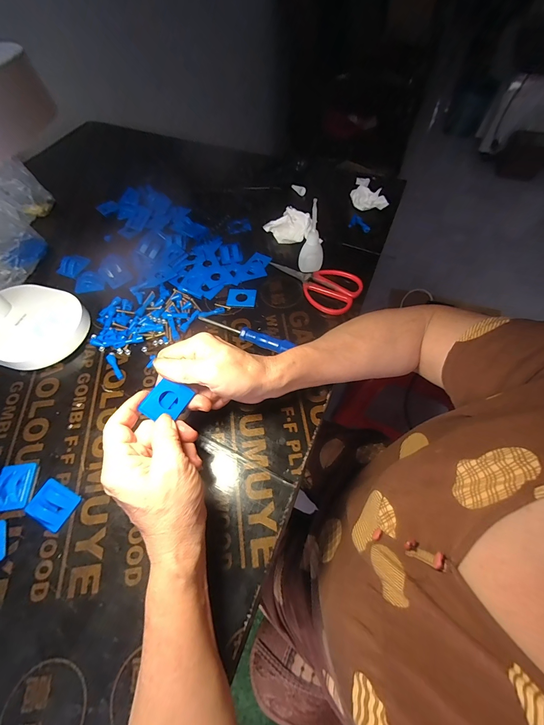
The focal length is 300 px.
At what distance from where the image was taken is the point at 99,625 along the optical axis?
9.76 inches

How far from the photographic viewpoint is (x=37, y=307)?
0.40 meters

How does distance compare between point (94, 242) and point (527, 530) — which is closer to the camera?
point (527, 530)

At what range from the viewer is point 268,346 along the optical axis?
378mm

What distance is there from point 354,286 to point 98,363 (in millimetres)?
371

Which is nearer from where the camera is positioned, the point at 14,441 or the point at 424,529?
the point at 424,529

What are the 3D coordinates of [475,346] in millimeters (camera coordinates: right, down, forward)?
(194, -16, 281)

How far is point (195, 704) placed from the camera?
18.4 cm

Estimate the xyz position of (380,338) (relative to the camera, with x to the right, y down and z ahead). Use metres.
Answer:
(0.122, -0.027, 0.331)

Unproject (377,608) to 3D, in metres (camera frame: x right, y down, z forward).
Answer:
(0.079, 0.185, 0.222)

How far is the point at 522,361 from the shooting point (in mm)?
241

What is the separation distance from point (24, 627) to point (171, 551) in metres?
0.17

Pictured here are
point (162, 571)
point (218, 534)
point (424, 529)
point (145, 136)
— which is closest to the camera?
point (162, 571)

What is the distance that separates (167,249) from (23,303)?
21.2cm

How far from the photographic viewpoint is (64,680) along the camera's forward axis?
23.1 cm

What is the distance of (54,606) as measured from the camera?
0.26 metres

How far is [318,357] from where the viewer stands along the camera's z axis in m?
0.31

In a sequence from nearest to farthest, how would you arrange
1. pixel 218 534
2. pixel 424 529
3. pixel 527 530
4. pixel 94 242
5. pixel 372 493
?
1. pixel 527 530
2. pixel 424 529
3. pixel 218 534
4. pixel 372 493
5. pixel 94 242

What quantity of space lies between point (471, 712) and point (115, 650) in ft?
0.83

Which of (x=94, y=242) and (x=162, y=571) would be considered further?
(x=94, y=242)

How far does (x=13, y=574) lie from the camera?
0.881ft

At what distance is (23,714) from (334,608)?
251mm

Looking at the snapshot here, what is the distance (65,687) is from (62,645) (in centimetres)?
2.6
